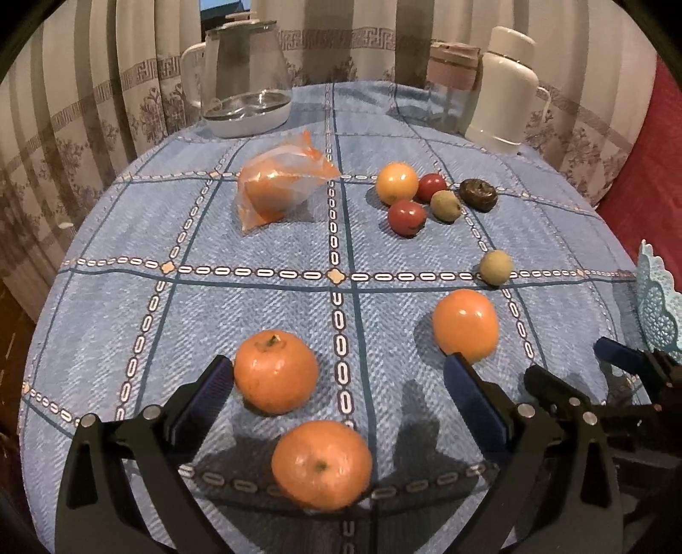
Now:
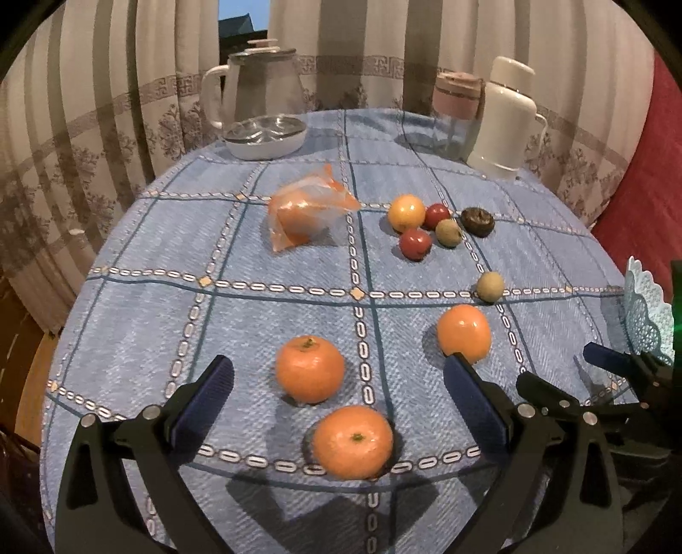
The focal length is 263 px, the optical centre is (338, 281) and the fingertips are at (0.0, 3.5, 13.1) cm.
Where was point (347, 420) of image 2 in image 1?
[314, 442]
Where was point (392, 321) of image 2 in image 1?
[377, 309]
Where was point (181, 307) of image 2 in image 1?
[141, 298]
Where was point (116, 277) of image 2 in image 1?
[82, 269]
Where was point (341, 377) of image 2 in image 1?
[312, 380]
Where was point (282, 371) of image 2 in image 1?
[241, 374]
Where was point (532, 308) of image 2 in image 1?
[542, 293]
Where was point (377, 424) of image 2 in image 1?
[350, 445]
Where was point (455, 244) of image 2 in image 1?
[453, 219]
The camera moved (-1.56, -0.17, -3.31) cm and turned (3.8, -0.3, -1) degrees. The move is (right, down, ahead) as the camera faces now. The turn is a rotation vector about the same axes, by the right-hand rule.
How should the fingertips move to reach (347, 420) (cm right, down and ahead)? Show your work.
Match in image 1: (314, 442)
Lens distortion: too large to triangulate
Depth by eye ≈ 11.1 cm
Right of the camera ≈ 0.4 cm
Down from the camera ≈ 6.6 cm
Offset = (right, down, depth) - fingertips = (0.4, 6.6, 11.1) - (0.0, 3.5, 13.1) = (0.4, 3.1, -2.0) cm
Between the fingers? no
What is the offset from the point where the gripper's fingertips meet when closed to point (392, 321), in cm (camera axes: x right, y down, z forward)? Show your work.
Match in image 1: (377, 309)
Lens distortion: small
Corrected for the turn = (377, 309) rotated by (-3.8, 0.3, 1) degrees = (378, 328)
Disparity in x = 378 - 392 = -14 px
Pixels from centre = 378 - 338 = 40 px
Depth = (focal length · move right - pixels from centre · move ahead) / disparity = (263 · (-1.56) - 40 · (-3.31)) / (-14) = (-410.28 - (-132.4)) / (-14) = -277.88 / (-14) = 19.8 cm
Right of the camera = (x - centre x) · depth / focal length = (392 - 338) · 19.8 / 263 = 4.1 cm
Down from the camera = (y - centre y) · depth / focal length = (321 - 281) · 19.8 / 263 = 3.0 cm
Offset = (right, down, depth) - fingertips = (4.1, 3.0, 19.8) - (0.0, 3.5, 13.1) = (4.1, -0.5, 6.7) cm
Between the fingers? no
